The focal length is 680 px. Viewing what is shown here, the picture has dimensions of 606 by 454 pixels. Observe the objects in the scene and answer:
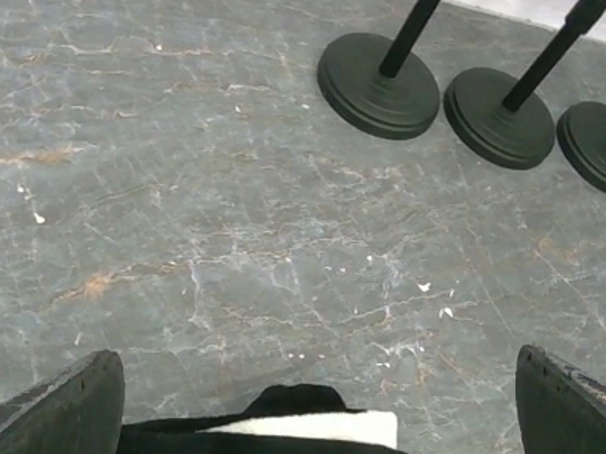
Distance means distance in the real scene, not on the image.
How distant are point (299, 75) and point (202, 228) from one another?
0.608 ft

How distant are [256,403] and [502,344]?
20.8 cm

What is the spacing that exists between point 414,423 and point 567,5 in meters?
0.57

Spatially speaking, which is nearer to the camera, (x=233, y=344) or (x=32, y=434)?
(x=32, y=434)

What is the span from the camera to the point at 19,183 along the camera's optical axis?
0.43 meters

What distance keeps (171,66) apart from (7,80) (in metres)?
0.12

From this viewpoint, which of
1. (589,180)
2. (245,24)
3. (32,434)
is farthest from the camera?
(589,180)

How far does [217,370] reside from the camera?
1.328 ft

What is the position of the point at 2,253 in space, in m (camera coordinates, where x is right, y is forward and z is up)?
(-0.177, 0.403, -0.016)

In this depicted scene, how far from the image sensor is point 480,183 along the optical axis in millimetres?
578

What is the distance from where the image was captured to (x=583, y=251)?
1.884ft

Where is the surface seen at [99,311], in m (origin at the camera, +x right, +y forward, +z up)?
(-0.121, 0.402, -0.051)

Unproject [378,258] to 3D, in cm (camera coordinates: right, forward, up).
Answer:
(5.6, 49.5, -2.4)

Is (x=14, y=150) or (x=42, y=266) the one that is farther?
(x=14, y=150)

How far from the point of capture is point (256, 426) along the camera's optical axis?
349 mm

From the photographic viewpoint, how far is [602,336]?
0.53m

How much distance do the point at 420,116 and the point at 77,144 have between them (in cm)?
27.9

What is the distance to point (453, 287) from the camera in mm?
503

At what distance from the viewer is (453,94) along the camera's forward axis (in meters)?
0.61

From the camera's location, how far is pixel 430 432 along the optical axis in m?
0.43

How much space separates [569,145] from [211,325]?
40.1 cm

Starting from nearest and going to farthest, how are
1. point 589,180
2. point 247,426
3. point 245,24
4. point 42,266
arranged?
point 247,426 < point 42,266 < point 245,24 < point 589,180

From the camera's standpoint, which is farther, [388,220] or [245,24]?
[245,24]
